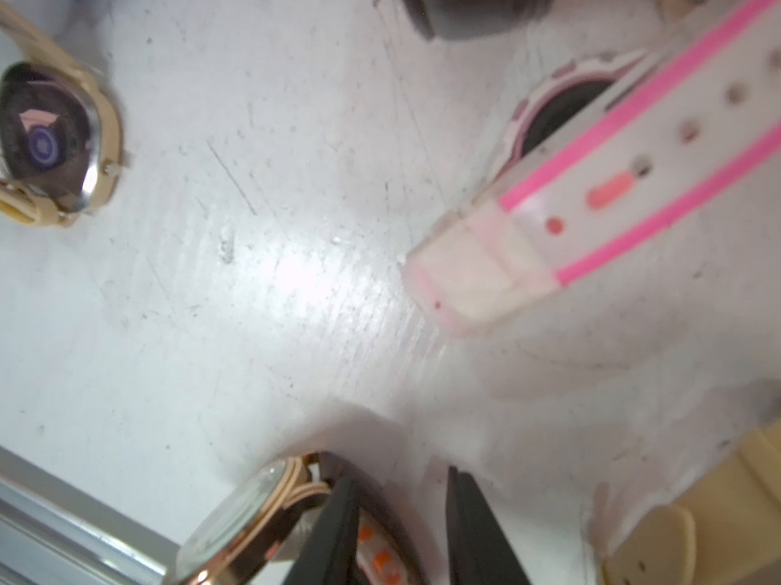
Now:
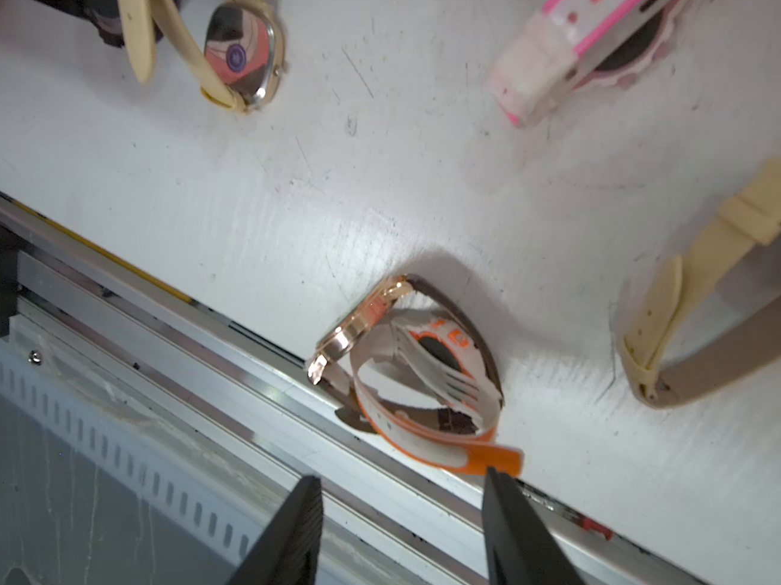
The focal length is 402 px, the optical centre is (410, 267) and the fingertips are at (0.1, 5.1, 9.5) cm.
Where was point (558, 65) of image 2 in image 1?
[527, 293]
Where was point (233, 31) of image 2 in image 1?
[38, 102]
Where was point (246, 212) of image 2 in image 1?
[82, 349]
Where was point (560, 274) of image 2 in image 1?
[518, 467]
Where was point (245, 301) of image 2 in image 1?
[90, 464]
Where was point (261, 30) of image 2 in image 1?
[78, 110]
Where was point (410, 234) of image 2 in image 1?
[315, 400]
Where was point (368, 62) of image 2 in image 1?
[247, 165]
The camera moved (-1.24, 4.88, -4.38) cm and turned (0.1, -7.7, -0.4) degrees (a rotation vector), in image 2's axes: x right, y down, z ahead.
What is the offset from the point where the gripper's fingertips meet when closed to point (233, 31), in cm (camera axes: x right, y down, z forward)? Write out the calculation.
Match in image 1: (38, 102)
Lens distortion: small
Without the rotation = (38, 102) rotated by (-0.1, 7.7, 0.4) degrees = (129, 118)
Parallax in x = 129 - 233 = -104 px
Pixels from centre = 129 - 410 = -281 px
Depth = (focal length · move right - pixels from centre · move ahead) / parallax = (402 · (-1.24) - (-281) · (-4.38)) / (-104) = (-498.48 - 1230.78) / (-104) = -1729.26 / (-104) = 16.6 cm
Right of the camera ≈ -7.3 cm
Down from the camera ≈ -9.1 cm
Offset = (right, down, depth) - fingertips = (-7.3, -9.1, 16.6) - (0.1, 5.1, 9.5) = (-7.4, -14.2, 7.1) cm
Would the fingertips close on that exact spot? no
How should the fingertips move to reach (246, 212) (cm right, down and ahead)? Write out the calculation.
Match in image 1: (82, 349)
Lens distortion: small
Without the rotation = (82, 349) rotated by (-0.1, 7.7, 0.4) degrees = (163, 340)
Parallax in y = 340 - 212 = 128 px
Pixels from centre = 340 - 267 = 73 px
Depth = (focal length · move down - pixels from centre · move ahead) / parallax = (402 · 4.88 - 73 · (-4.38)) / 128 = (1961.76 - (-319.74)) / 128 = 2281.5 / 128 = 17.8 cm
Right of the camera = (x - centre x) · depth / focal length = (246 - 410) · 17.8 / 402 = -7.3 cm
Down from the camera = (y - centre y) · depth / focal length = (212 - 267) · 17.8 / 402 = -2.4 cm
Offset = (right, down, depth) - fingertips = (-7.3, -2.4, 17.8) - (0.1, 5.1, 9.5) = (-7.4, -7.5, 8.3) cm
Would the fingertips close on that exact spot? no
